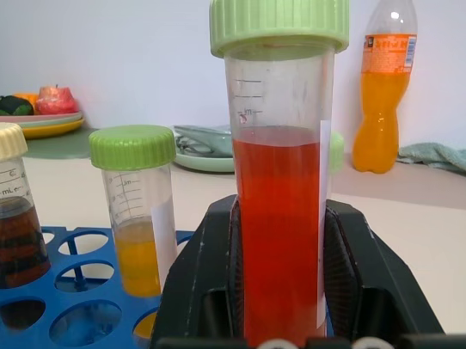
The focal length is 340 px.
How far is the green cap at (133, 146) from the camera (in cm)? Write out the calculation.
Actual size ~ 3.2 cm
Endpoints: (91, 151), (175, 143)
Apparent size = sqrt((175 - 91)**2 + (151 - 143)**2) = 84 px
Depth = focal length * actual size / apparent size = 340 * 3.2 / 84 = 13.0 cm
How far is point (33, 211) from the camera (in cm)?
15.6
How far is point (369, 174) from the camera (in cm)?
47.1
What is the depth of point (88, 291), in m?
0.155
